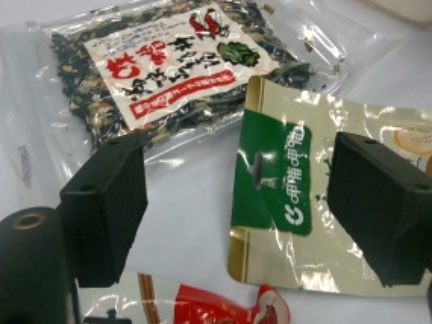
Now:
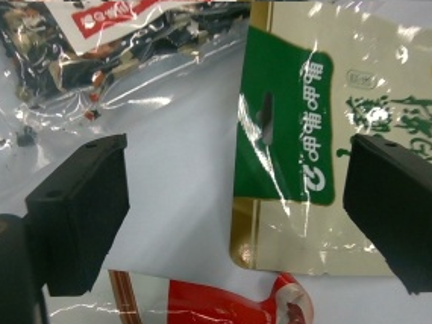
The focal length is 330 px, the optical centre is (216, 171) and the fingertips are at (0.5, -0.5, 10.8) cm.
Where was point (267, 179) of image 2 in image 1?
[256, 214]
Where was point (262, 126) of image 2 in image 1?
[255, 176]
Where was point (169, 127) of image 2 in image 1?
[188, 179]
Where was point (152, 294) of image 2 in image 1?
[166, 291]
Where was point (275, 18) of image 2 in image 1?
[264, 103]
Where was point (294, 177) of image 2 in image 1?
[277, 213]
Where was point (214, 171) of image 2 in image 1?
[218, 211]
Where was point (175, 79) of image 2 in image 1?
[195, 145]
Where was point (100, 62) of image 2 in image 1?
[144, 134]
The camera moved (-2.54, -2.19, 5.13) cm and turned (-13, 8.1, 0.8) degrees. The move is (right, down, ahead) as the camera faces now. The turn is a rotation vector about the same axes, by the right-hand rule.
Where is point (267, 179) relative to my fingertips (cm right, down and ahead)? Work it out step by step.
In image 1: (256, 214)
Lens distortion: small
With the camera's turn undone = (256, 214) rotated by (13, -8.1, -0.8) degrees = (209, 138)
Disparity in x = 209 - 267 = -58 px
Pixels from centre = 209 - 216 = -7 px
Depth = (focal length * move right - pixels from centre * move ahead) / disparity = (330 * (-2.54) - (-7) * 5.13) / (-58) = (-838.2 - (-35.91)) / (-58) = -802.29 / (-58) = 13.8 cm
Right of the camera = (x - centre x) * depth / focal length = (267 - 216) * 13.8 / 330 = 2.1 cm
Down from the camera = (y - centre y) * depth / focal length = (179 - 171) * 13.8 / 330 = 0.3 cm
From the fingertips = (right, down, depth) - fingertips = (2.1, 0.3, 13.8) - (0.5, -0.5, 10.8) = (1.6, 0.8, 3.0) cm
Is that point where the fingertips would close? no
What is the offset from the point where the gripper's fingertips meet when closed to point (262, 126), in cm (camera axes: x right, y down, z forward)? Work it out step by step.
In image 1: (255, 176)
Lens distortion: small
With the camera's turn undone = (255, 176) rotated by (13, -8.1, -0.8) degrees = (208, 100)
Disparity in x = 208 - 262 = -54 px
Pixels from centre = 208 - 216 = -8 px
Depth = (focal length * move right - pixels from centre * move ahead) / disparity = (330 * (-2.54) - (-8) * 5.13) / (-54) = (-838.2 - (-41.04)) / (-54) = -797.16 / (-54) = 14.8 cm
Right of the camera = (x - centre x) * depth / focal length = (262 - 216) * 14.8 / 330 = 2.1 cm
Down from the camera = (y - centre y) * depth / focal length = (126 - 171) * 14.8 / 330 = -2.0 cm
From the fingertips = (right, down, depth) - fingertips = (2.1, -2.0, 14.8) - (0.5, -0.5, 10.8) = (1.6, -1.5, 4.0) cm
Is that point where the fingertips would close? no
